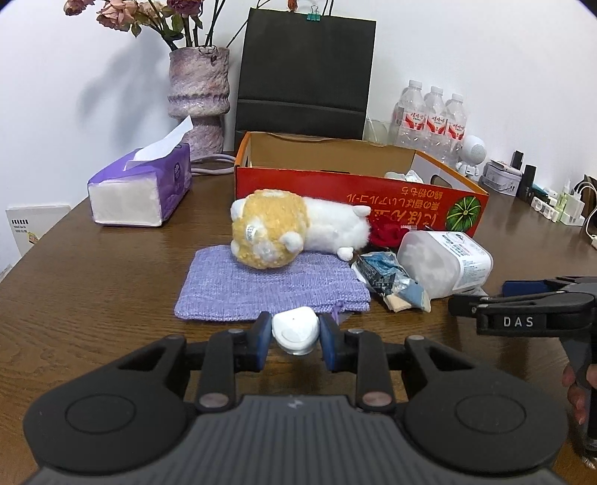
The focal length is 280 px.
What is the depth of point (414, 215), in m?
0.308
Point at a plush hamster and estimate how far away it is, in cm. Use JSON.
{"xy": [274, 224], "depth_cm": 18.7}
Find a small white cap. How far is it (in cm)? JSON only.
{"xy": [295, 329], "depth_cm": 13.2}
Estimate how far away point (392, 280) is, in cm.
21.1
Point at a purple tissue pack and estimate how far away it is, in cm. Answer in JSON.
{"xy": [131, 192], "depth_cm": 26.1}
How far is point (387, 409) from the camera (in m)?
0.056
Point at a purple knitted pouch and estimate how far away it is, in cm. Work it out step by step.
Location: (220, 290)
Endpoints: (184, 283), (362, 283)
Size in pixels = 362 - 184 = 178 px
True size ≈ 13.6 cm
Depth = focal length · true size / size in pixels = 280 · 13.6 / 178 = 21.4 cm
